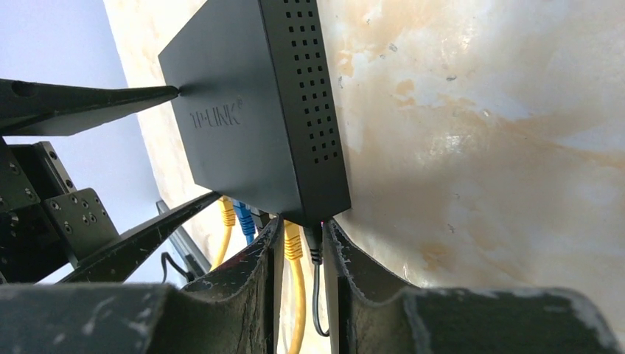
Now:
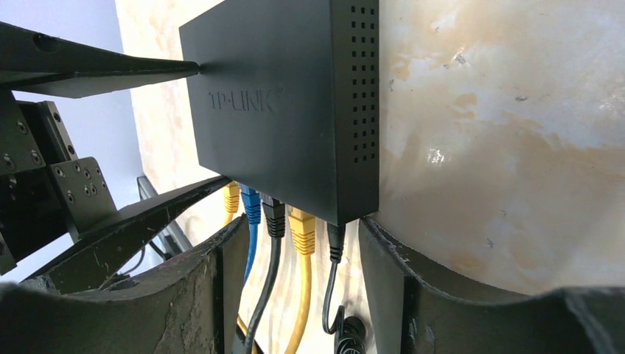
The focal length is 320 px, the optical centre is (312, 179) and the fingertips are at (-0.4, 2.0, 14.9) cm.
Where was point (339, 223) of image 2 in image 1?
[308, 225]
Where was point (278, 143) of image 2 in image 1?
[248, 153]
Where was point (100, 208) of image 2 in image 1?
[101, 235]
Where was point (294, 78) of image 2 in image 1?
[248, 89]
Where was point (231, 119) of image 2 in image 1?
[210, 135]
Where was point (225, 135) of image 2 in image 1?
[208, 152]
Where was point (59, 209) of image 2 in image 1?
[58, 240]
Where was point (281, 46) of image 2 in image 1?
[234, 61]
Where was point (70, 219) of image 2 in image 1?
[69, 248]
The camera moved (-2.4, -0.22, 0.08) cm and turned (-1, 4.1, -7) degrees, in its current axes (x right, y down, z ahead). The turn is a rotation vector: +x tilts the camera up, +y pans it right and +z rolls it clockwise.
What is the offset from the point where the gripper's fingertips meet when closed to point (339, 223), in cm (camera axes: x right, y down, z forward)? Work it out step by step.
In image 1: (308, 225)
Lens distortion: small
With the camera's turn undone = (308, 225) rotated by (1, -4.1, 7) degrees = (280, 217)
Disparity in x = 280 - 339 = -59 px
Pixels from centre = 280 - 312 = -32 px
Depth = (focal length * move right - pixels from centre * move ahead) / disparity = (320 * (-2.4) - (-32) * 0.08) / (-59) = (-768 - (-2.56)) / (-59) = -765.44 / (-59) = 13.0 cm
Right of the camera = (x - centre x) * depth / focal length = (339 - 312) * 13.0 / 320 = 1.1 cm
Down from the camera = (y - centre y) * depth / focal length = (223 - 179) * 13.0 / 320 = 1.8 cm
Offset = (right, down, depth) - fingertips = (1.1, 1.8, 13.0) - (-0.4, 2.0, 14.9) = (1.5, -0.2, -1.9) cm
If I closed now, would that point be between the fingertips? maybe
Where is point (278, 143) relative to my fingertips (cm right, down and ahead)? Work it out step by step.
In image 1: (248, 153)
Lens distortion: small
With the camera's turn undone = (248, 153) rotated by (1, -4.1, 7) degrees = (228, 138)
Disparity in x = 228 - 278 = -50 px
Pixels from centre = 228 - 312 = -84 px
Depth = (focal length * move right - pixels from centre * move ahead) / disparity = (320 * (-2.4) - (-84) * 0.08) / (-50) = (-768 - (-6.72)) / (-50) = -761.28 / (-50) = 15.2 cm
Right of the camera = (x - centre x) * depth / focal length = (278 - 312) * 15.2 / 320 = -1.6 cm
Down from the camera = (y - centre y) * depth / focal length = (143 - 179) * 15.2 / 320 = -1.7 cm
Offset = (right, down, depth) - fingertips = (-1.6, -1.7, 15.2) - (-0.4, 2.0, 14.9) = (-1.2, -3.7, 0.3) cm
If I closed now, would that point be between the fingertips? no
